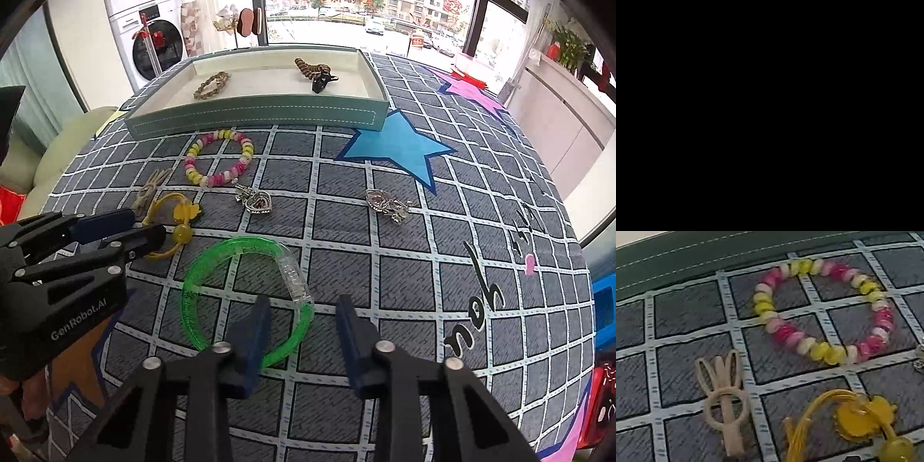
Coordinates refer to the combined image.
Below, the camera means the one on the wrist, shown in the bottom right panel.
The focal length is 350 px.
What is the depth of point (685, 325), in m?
0.17
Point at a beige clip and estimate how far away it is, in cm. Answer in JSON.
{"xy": [723, 398], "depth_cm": 14.2}
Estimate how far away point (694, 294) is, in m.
0.18
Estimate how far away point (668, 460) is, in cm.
13.1
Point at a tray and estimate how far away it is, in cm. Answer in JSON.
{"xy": [766, 239], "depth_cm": 18.0}
